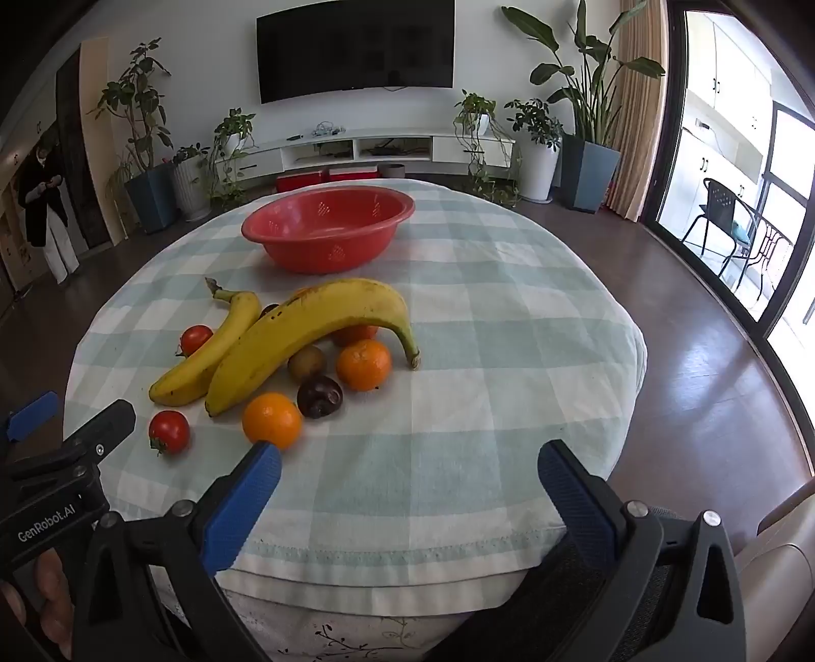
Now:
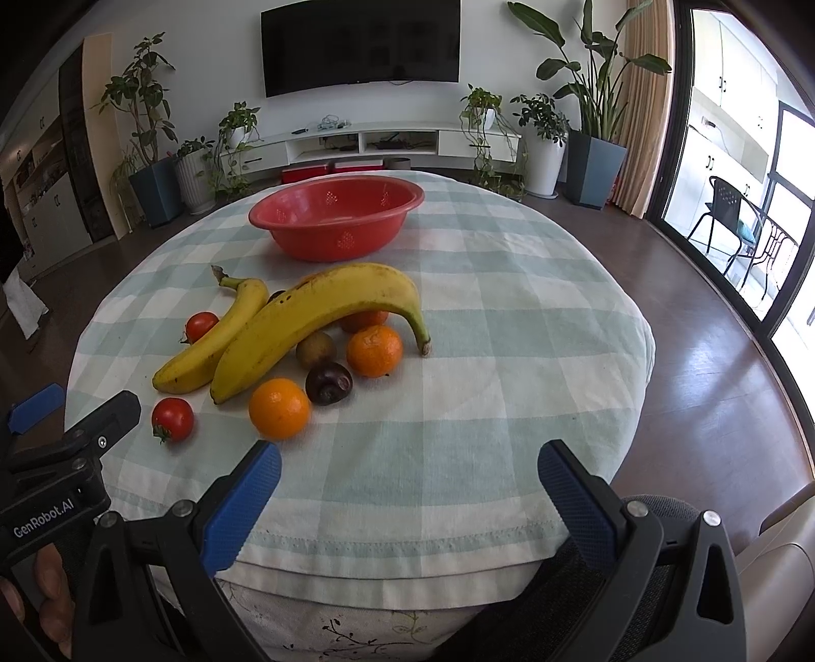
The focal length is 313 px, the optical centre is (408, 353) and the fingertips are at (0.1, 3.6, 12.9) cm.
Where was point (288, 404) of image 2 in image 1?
[280, 418]
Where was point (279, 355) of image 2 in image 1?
[272, 369]
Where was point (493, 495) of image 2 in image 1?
[479, 506]
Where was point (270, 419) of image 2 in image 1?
[262, 432]
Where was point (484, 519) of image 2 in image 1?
[470, 529]
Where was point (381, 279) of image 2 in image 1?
[369, 294]
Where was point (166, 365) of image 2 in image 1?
[162, 378]
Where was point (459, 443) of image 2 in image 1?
[446, 455]
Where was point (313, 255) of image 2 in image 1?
[305, 268]
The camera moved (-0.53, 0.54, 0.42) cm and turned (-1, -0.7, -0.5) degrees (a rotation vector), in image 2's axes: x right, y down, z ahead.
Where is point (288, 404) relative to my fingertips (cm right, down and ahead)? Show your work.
In image 1: (280, 418)
Lens distortion: small
Corrected for the turn = (280, 418) rotated by (1, 0.7, 0.5) degrees = (284, 411)
Disparity in y = 411 - 404 = 7 px, too small to triangulate
Estimated depth ≈ 16.6 cm
Right of the camera ≈ -6.8 cm
Down from the camera ≈ 2.9 cm
Offset = (right, down, depth) - fingertips = (-6.8, 2.9, 16.6) - (0.1, 3.6, 12.9) = (-6.9, -0.7, 3.7) cm
Would closing now pinch that exact spot? no
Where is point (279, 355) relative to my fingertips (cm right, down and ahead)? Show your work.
In image 1: (272, 369)
Lens distortion: small
Corrected for the turn = (272, 369) rotated by (1, 0.7, 0.5) degrees = (277, 362)
Disparity in y = 362 - 355 = 7 px, too small to triangulate
Estimated depth ≈ 19.0 cm
Right of the camera ≈ -8.3 cm
Down from the camera ≈ 0.1 cm
Offset = (right, down, depth) - fingertips = (-8.3, 0.1, 19.0) - (0.1, 3.6, 12.9) = (-8.4, -3.5, 6.1) cm
Would closing now pinch that exact spot? no
